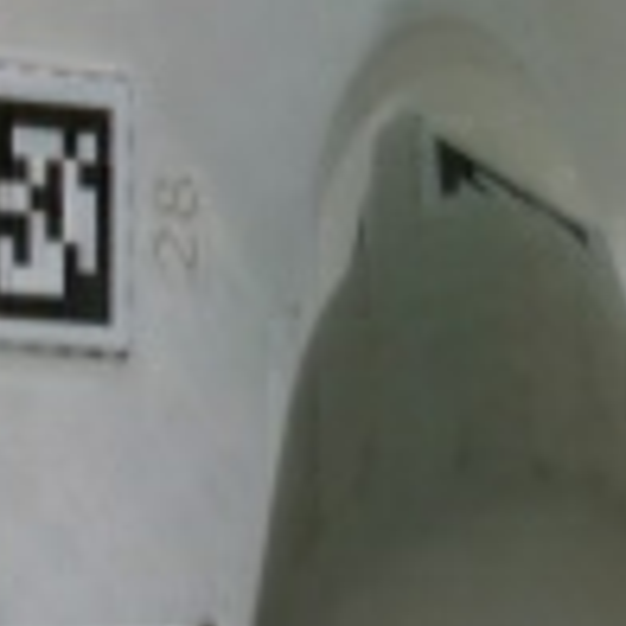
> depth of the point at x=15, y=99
Approx. 0.160 m
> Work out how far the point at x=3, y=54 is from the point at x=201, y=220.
Approx. 0.033 m
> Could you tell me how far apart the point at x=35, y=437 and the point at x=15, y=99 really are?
Approx. 0.031 m
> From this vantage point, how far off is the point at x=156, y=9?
Approx. 0.157 m
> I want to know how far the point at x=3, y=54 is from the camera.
Approx. 0.159 m
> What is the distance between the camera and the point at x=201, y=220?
Approx. 0.162 m
